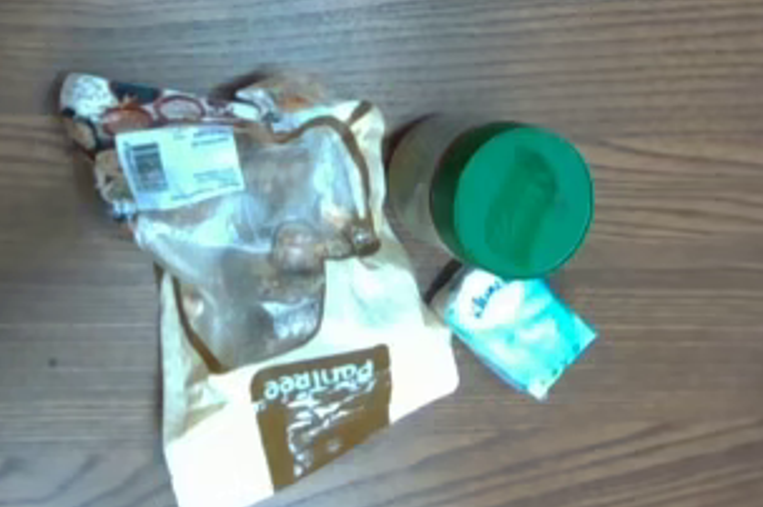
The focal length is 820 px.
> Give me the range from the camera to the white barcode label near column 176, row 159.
~34.6 cm
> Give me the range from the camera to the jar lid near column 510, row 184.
~34.1 cm
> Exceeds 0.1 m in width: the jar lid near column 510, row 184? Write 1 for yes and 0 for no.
0
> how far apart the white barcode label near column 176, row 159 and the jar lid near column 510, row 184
~14.1 cm
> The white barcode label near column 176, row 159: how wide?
~4.8 cm
